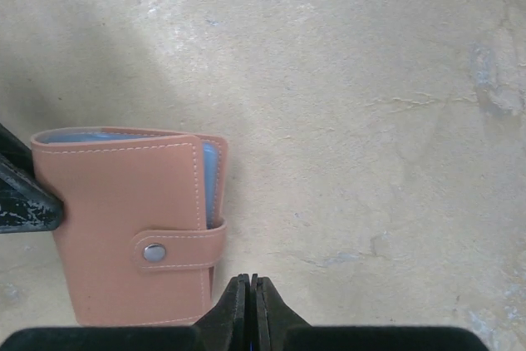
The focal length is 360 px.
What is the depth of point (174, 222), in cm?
15.9
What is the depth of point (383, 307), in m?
0.21
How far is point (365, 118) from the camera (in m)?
0.20
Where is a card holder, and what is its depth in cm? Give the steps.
Pixel: (140, 232)
Edges: (60, 226), (225, 226)
Span in pixels = 225 − 60 = 165 px
Real span ≈ 7.1 cm
Distance = focal length × real span ÷ span in pixels = 360 × 7.1 ÷ 165 = 15.5 cm
